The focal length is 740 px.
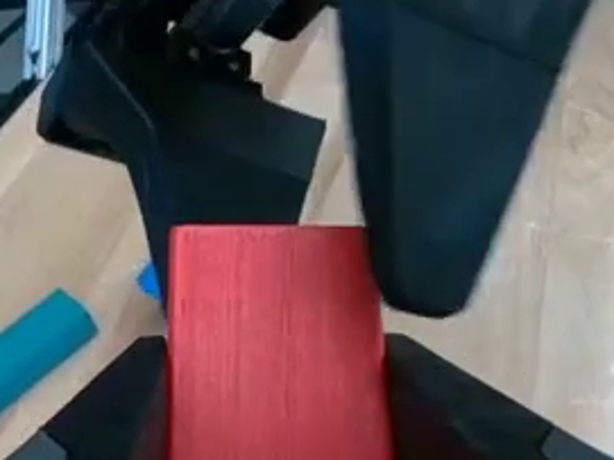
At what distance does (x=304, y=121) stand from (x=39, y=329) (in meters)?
0.17

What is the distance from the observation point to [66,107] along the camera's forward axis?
0.17 m

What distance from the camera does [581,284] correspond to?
284mm

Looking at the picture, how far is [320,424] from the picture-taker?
0.10 metres

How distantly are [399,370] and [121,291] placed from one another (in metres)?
0.24

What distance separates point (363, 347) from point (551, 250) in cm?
21.5

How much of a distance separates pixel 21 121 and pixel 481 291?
0.31m

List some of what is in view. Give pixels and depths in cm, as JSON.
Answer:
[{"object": "red block", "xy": [277, 365], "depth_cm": 9.9}]

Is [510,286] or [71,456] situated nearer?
[71,456]

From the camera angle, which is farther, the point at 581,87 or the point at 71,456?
the point at 581,87

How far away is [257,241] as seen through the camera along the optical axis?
0.346 feet

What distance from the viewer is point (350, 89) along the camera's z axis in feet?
0.31

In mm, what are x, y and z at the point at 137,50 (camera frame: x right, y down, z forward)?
(-39, -40, 162)

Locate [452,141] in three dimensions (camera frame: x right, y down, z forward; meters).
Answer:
(0.017, -0.011, 0.094)

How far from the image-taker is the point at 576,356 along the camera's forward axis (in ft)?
0.86

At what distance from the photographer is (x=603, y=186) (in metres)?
0.32

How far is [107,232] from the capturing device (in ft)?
1.16

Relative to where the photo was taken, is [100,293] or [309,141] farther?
[100,293]
